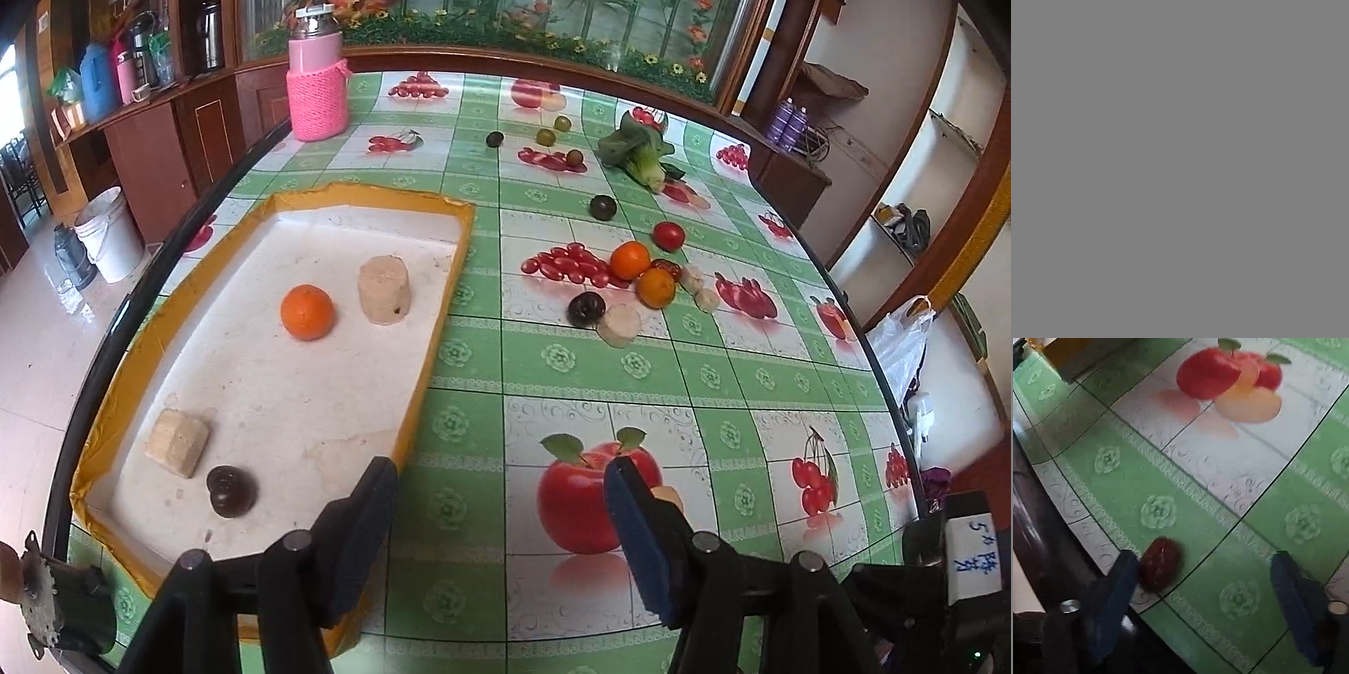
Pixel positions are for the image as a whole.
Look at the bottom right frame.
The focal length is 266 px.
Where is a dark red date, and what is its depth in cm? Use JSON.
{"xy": [1161, 563], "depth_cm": 13.1}
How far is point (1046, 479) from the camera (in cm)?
18.0
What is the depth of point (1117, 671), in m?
0.112
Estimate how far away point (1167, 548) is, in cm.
13.6
